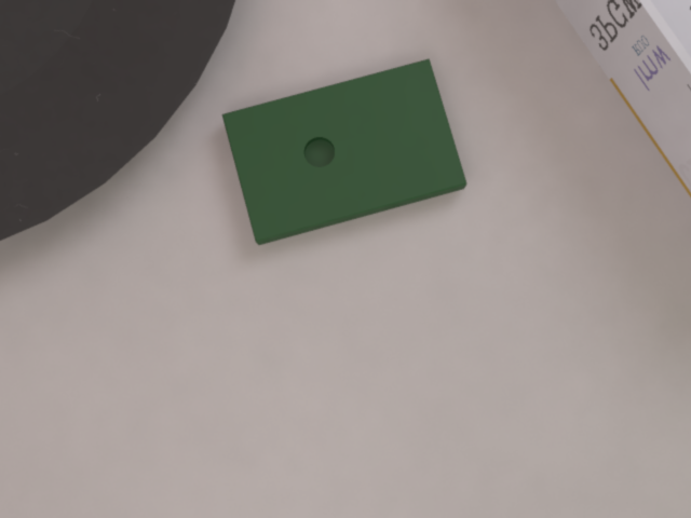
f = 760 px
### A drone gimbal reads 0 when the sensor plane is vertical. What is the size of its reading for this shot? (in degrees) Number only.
83

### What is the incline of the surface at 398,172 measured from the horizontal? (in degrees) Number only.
0

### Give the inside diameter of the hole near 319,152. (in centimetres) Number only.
1

